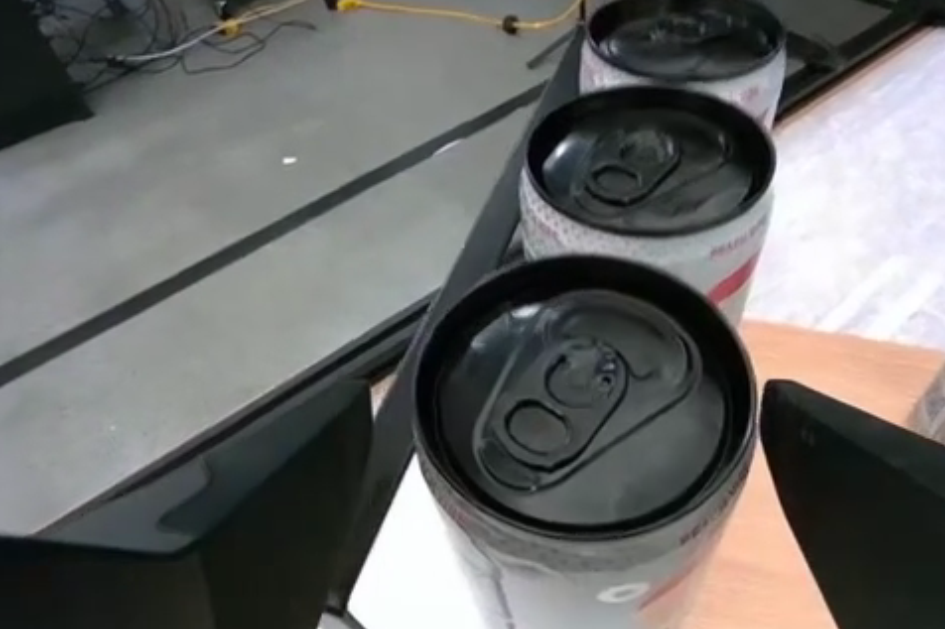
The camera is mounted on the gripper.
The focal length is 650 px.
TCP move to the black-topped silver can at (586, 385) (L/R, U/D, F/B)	right 0.004 m, up 0.006 m, back 0.004 m
